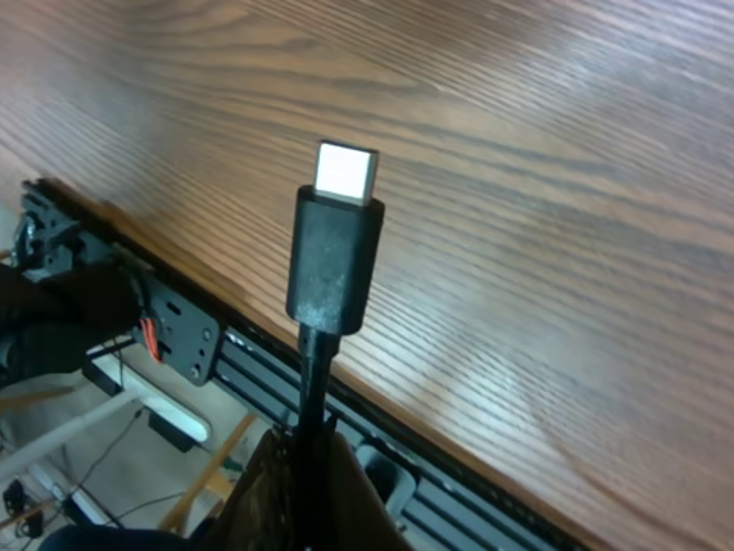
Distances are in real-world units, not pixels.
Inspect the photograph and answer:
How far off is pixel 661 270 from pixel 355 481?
0.241m

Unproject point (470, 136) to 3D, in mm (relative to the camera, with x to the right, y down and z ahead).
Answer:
(55, -75, 276)

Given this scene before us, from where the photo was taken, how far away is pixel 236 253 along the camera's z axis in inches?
14.41

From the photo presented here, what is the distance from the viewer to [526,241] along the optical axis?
281 millimetres

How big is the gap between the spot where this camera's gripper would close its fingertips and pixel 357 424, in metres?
0.259

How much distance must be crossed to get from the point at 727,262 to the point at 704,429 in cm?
9.0

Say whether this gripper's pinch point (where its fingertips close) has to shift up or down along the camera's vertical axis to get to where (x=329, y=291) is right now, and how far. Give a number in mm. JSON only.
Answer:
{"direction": "up", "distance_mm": 32}

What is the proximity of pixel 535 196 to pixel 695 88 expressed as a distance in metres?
0.079

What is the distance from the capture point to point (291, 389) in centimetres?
36.1

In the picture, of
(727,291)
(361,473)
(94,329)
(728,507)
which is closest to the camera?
(361,473)

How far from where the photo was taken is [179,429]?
1894mm

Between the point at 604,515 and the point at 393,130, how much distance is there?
26.0cm

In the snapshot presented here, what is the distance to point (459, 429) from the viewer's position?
1.092 ft

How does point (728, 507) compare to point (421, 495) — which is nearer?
point (728, 507)

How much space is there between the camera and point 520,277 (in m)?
0.288

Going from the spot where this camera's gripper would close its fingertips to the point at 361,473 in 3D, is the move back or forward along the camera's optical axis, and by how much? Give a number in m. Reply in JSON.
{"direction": "back", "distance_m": 0.020}

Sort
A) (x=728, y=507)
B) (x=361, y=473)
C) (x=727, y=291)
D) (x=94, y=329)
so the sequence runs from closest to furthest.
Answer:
(x=361, y=473) → (x=727, y=291) → (x=728, y=507) → (x=94, y=329)

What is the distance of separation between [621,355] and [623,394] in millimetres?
23

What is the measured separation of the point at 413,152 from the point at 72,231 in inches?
11.73

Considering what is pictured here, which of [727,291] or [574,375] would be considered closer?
[727,291]

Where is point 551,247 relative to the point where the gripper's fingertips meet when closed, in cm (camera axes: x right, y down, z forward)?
(10.8, -5.0, 18.2)

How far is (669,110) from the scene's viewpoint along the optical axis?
239mm

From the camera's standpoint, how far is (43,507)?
8.801ft

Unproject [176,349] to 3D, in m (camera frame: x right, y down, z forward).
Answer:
(-0.154, 0.060, 0.386)

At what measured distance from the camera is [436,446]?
0.343m

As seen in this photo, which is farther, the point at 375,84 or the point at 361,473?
the point at 375,84

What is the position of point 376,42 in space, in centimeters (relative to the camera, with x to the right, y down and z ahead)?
(0.5, -13.1, 28.0)
